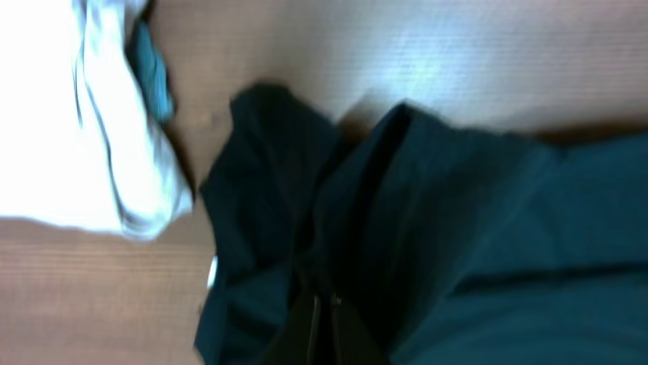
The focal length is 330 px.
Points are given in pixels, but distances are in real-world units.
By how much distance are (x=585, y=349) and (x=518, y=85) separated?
0.252 meters

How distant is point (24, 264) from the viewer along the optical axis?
317mm

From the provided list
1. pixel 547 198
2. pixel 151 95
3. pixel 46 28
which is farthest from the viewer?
pixel 547 198

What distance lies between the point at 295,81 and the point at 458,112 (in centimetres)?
13.2

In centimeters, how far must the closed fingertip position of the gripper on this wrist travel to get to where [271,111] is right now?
18.9

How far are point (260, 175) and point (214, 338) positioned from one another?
0.165 meters

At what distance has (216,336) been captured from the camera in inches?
12.08

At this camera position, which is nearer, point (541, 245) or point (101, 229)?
point (101, 229)

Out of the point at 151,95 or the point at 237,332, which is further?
the point at 237,332

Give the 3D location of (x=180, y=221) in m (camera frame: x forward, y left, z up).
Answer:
(0.297, 0.131, -0.035)

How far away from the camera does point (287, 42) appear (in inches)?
10.03

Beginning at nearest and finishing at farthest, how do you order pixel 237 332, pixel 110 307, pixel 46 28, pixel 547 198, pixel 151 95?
pixel 46 28 → pixel 151 95 → pixel 547 198 → pixel 237 332 → pixel 110 307

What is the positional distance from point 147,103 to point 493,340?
1.175 feet

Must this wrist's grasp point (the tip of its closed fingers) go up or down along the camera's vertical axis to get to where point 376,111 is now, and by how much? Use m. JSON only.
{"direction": "up", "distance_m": 0.092}

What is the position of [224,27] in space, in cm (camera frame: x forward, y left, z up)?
(25.5, 7.8, 12.1)

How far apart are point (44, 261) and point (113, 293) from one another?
7.3cm

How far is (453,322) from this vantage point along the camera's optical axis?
301 mm

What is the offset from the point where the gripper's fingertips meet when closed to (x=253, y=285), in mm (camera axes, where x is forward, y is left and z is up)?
(193, 62, -56)

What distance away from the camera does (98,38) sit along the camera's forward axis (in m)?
0.199

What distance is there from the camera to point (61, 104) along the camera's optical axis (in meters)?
0.209

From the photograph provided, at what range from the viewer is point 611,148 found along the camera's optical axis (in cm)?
25.2

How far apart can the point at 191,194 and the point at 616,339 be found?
0.405 m

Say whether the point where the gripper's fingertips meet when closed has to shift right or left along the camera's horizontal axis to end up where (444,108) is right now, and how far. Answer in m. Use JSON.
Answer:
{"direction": "right", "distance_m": 0.096}

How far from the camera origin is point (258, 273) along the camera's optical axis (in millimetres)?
288

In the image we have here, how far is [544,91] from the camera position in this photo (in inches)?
10.02

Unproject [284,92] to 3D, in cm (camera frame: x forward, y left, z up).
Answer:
(26.4, 3.3, 7.2)
